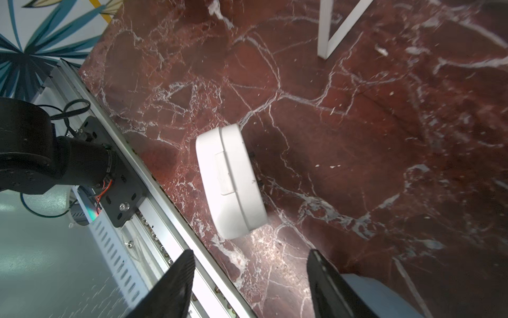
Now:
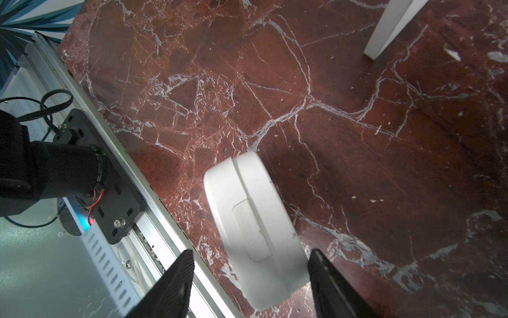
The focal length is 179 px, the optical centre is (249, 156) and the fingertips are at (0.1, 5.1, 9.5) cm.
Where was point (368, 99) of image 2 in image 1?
[323, 88]
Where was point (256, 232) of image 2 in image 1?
[226, 174]
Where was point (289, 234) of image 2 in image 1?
[251, 180]
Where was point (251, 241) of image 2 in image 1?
[221, 180]
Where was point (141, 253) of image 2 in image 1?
[142, 234]
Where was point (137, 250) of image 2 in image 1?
[139, 232]
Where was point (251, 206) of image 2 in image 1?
[225, 156]
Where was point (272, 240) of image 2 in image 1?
[236, 181]
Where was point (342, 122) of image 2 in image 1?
[305, 107]
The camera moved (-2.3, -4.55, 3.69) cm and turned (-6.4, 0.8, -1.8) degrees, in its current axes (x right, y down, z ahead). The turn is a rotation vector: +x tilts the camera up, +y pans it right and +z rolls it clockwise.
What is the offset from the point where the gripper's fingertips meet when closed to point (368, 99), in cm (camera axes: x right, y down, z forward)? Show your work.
In image 1: (323, 88)
Lens distortion: small
Corrected for the turn = (323, 88) rotated by (6.4, -0.8, 1.8) degrees = (326, 67)
Parallax in x = 326 - 368 = -42 px
Pixels from centre = 326 - 249 = 77 px
Depth = (focal length * move right - pixels from centre * move ahead) / parallax = (179 * (-2.3) - 77 * 3.69) / (-42) = (-411.7 - 284.13) / (-42) = -695.83 / (-42) = 16.6 cm
Right of the camera: about 11.0 cm
Down from the camera: about -5.0 cm
Offset = (right, down, depth) - fingertips = (11.0, -5.0, 16.6) - (0.1, 5.1, 9.5) = (10.9, -10.1, 7.1) cm
If I closed now, would that point be between the fingertips? no
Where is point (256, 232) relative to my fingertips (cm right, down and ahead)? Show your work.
In image 1: (226, 174)
Lens distortion: small
Corrected for the turn = (226, 174) rotated by (6.4, -0.8, 1.8) degrees = (223, 153)
Parallax in y = 153 - 232 = -79 px
Pixels from centre = 153 - 156 = -3 px
Depth = (focal length * move down - pixels from centre * move ahead) / parallax = (179 * (-4.55) - (-3) * 3.69) / (-79) = (-814.45 - (-11.07)) / (-79) = -803.38 / (-79) = 10.2 cm
Right of the camera: about 0.4 cm
Down from the camera: about 4.0 cm
Offset = (right, down, depth) - fingertips = (0.4, 4.0, 10.2) - (0.1, 5.1, 9.5) = (0.3, -1.1, 0.7) cm
If I closed now, would that point be between the fingertips? maybe
